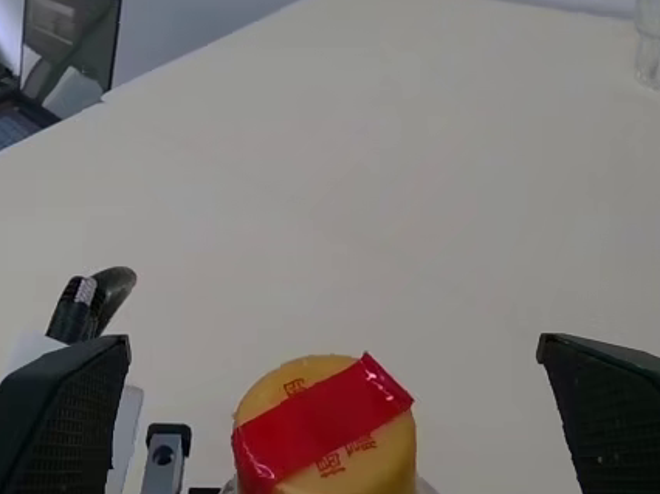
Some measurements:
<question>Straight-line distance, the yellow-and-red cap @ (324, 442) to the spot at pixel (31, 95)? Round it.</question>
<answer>about 110 cm</answer>
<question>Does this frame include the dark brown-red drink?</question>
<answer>no</answer>
